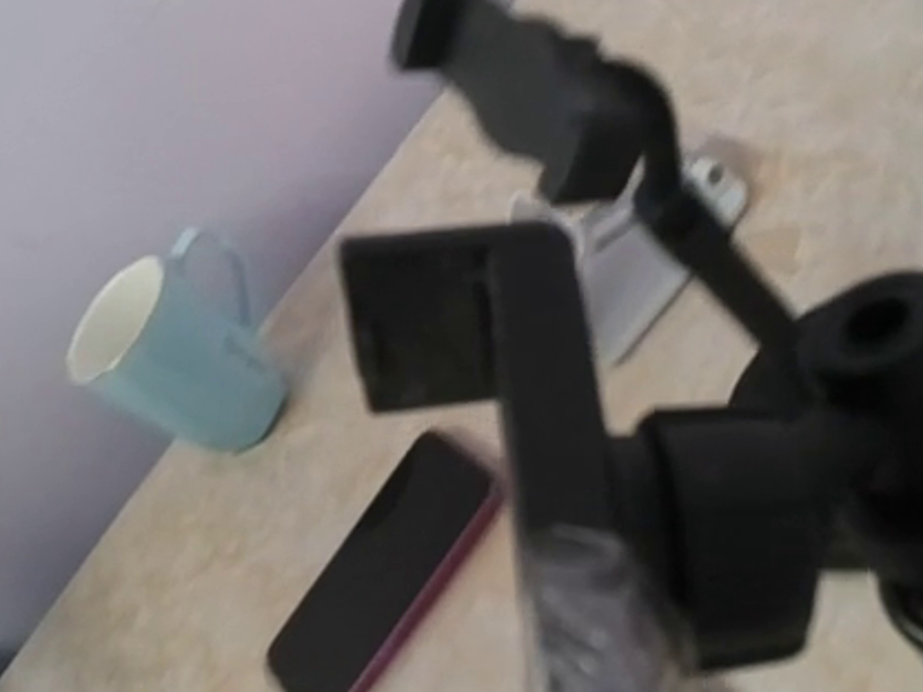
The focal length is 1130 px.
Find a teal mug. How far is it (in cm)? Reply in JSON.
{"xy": [185, 367], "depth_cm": 61.0}
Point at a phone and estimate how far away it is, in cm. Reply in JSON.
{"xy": [435, 506], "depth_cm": 52.6}
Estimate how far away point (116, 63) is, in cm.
68.7
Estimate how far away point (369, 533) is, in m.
0.55
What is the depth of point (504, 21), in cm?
28.6
